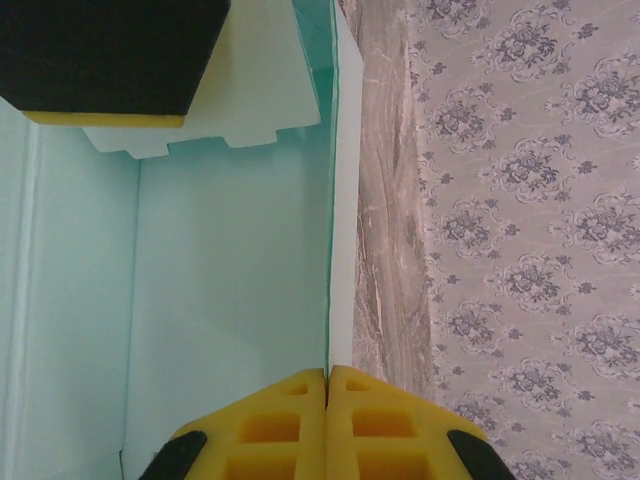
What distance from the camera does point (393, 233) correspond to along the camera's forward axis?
362 millimetres

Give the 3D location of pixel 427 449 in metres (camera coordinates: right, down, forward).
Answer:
(0.016, 0.032, 0.059)

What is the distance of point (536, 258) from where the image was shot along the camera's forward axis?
1.296 feet

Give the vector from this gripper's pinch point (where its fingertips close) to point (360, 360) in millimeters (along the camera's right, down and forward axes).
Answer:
(31, 62, 223)

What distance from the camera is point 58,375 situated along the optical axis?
0.13 meters

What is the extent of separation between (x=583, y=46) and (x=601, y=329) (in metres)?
0.26

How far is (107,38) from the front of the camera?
0.07 meters

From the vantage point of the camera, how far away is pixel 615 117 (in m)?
0.34

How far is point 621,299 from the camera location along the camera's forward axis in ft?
1.18

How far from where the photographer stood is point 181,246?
152 mm

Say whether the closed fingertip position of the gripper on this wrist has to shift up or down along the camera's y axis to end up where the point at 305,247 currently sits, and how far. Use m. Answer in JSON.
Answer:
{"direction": "up", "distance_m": 0.033}

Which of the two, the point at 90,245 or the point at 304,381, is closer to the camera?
the point at 304,381

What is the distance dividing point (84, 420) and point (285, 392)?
0.11 m

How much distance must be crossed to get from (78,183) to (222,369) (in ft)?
0.28

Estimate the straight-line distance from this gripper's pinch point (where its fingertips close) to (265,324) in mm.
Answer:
50

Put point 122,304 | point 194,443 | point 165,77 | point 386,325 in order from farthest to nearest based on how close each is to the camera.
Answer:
1. point 386,325
2. point 122,304
3. point 165,77
4. point 194,443

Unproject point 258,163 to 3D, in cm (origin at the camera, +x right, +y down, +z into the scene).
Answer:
(-2.3, -2.8, 14.2)

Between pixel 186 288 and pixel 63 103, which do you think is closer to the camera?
pixel 63 103

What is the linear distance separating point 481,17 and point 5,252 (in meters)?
0.42

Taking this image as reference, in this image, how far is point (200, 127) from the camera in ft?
0.39

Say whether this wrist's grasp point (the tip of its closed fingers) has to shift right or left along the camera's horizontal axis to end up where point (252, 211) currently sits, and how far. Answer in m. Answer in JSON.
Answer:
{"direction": "left", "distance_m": 0.026}

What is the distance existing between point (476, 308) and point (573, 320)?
0.09m

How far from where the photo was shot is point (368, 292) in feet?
1.07

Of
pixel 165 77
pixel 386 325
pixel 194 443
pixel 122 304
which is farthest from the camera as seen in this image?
pixel 386 325

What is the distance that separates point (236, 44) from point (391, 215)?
0.904 ft

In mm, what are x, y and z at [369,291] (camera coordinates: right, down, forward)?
(40, 43, 327)

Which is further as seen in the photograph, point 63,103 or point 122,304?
point 122,304
